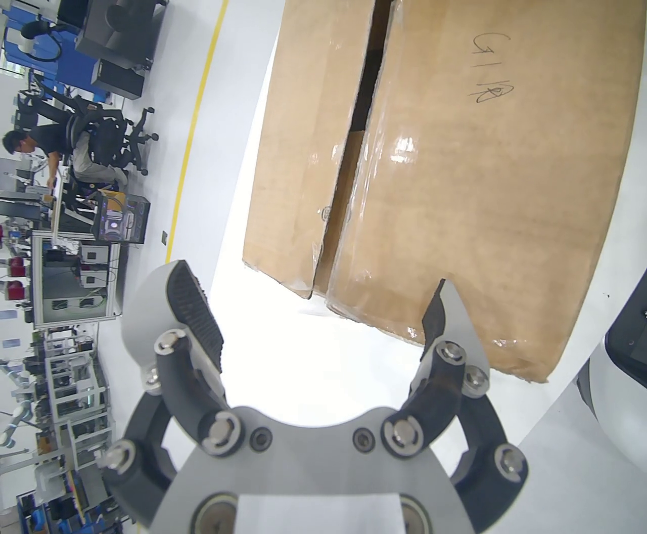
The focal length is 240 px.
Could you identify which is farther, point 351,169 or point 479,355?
point 351,169

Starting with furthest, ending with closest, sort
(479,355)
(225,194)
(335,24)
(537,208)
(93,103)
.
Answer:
1. (93,103)
2. (225,194)
3. (335,24)
4. (537,208)
5. (479,355)

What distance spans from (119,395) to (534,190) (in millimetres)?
4448

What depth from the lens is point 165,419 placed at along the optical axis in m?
0.077

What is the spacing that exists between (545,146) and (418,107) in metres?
0.068

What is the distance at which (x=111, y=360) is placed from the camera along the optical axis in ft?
10.927

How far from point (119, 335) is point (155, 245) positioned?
67.04 inches

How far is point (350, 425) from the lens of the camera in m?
0.060

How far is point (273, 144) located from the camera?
21.7 cm

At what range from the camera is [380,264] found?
0.456ft

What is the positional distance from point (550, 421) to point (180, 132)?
2803mm

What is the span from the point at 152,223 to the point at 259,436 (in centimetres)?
282.2

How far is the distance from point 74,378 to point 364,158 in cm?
560.8

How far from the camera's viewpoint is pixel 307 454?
0.056 meters

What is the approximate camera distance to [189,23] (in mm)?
1994

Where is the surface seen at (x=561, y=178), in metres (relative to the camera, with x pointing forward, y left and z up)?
(0.103, -0.115, 0.042)

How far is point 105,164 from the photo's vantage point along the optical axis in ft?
7.370

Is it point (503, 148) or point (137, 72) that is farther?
point (137, 72)

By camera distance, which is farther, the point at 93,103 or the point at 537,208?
the point at 93,103

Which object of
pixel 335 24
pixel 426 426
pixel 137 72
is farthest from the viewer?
pixel 137 72

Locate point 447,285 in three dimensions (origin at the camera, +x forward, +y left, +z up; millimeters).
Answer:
(112, -62, -8)

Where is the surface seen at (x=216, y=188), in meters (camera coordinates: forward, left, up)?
(1.672, 0.686, 0.560)

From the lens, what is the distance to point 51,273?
2577mm
